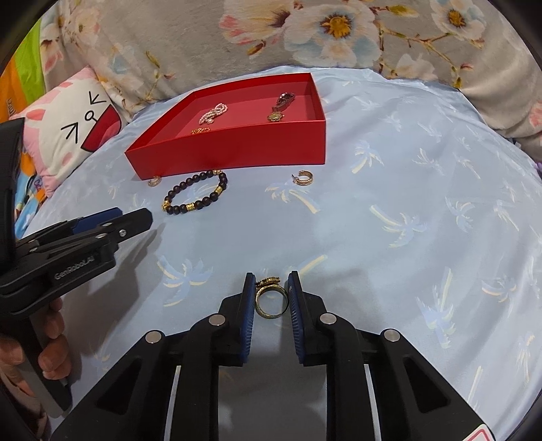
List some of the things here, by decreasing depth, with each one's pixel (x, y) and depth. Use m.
pearl bracelet: [220, 108], 0.329 m
black beaded bracelet: [167, 206], 0.186 m
red box: [243, 136], 0.185 m

